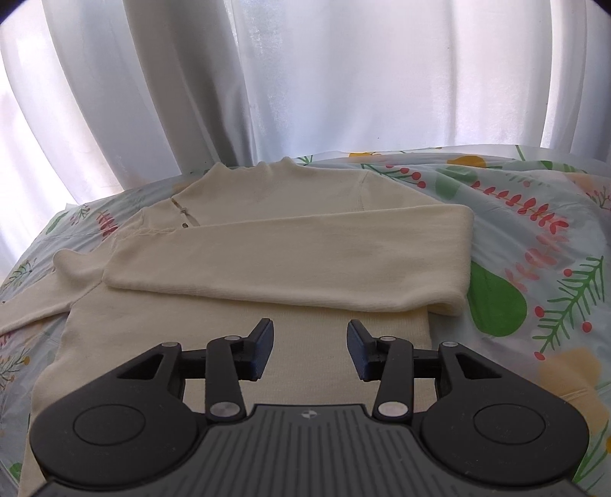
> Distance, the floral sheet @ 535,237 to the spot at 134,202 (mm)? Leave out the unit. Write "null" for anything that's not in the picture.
579
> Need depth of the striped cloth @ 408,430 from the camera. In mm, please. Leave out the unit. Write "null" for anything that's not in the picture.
null
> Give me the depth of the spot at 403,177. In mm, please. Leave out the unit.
325
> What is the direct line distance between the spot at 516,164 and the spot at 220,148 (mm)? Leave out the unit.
482
